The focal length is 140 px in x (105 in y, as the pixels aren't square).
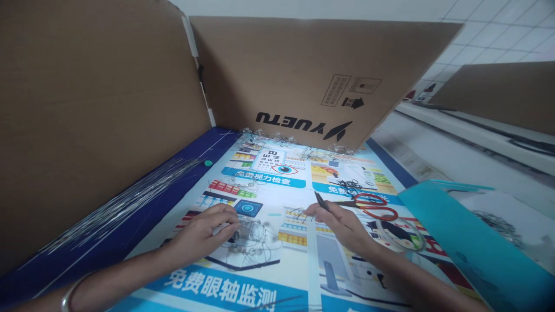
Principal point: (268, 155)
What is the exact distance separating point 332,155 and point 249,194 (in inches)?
14.51

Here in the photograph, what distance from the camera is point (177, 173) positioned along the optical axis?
0.387 m

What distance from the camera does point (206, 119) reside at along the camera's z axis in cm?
60.7

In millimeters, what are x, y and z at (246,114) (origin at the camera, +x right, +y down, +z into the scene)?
(-93, -226, 573)

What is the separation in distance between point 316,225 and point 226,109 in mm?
622

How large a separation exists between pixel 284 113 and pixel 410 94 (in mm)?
896

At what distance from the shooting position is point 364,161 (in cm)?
52.7

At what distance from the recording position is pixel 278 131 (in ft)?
1.870

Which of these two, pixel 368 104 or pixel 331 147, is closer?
pixel 368 104

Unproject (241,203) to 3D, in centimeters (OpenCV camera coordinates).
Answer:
(-6.6, 15.3, 32.2)

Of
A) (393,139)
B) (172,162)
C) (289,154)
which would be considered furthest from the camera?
(393,139)

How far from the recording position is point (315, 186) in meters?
0.391

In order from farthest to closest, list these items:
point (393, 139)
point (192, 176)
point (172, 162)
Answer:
point (393, 139)
point (172, 162)
point (192, 176)

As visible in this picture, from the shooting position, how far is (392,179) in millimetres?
459

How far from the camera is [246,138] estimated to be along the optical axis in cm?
54.7

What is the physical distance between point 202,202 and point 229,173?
11.8 cm

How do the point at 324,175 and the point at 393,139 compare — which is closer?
the point at 324,175

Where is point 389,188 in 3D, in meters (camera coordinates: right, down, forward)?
(0.364, 0.139, 0.414)

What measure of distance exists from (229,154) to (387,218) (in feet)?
1.625

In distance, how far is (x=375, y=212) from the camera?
1.077 feet

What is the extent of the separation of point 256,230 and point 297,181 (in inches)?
7.62

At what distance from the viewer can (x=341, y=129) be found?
1.653ft

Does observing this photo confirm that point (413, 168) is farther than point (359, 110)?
Yes
